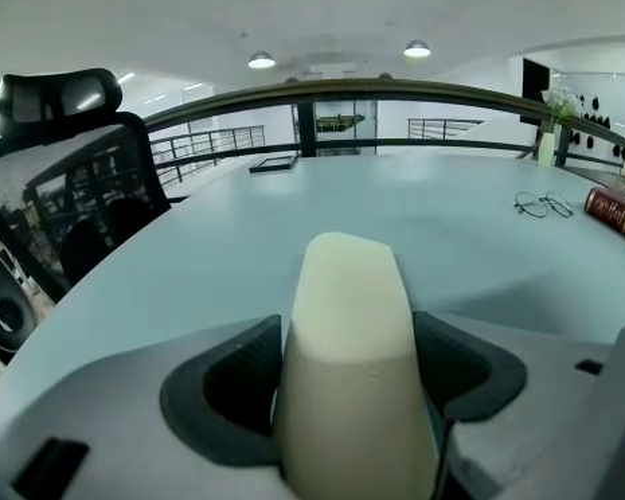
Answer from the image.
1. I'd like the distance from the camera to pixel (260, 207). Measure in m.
Estimated at 0.294 metres.
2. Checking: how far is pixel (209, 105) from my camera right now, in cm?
Roughly 62.6 centimetres from the viewpoint.
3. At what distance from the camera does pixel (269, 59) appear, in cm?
Approximately 259.5 centimetres.
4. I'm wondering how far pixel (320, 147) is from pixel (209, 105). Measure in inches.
Somewhere around 18.4 inches.
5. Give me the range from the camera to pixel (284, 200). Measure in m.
Maybe 0.307 metres.
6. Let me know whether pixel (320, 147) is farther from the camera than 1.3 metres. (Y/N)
N
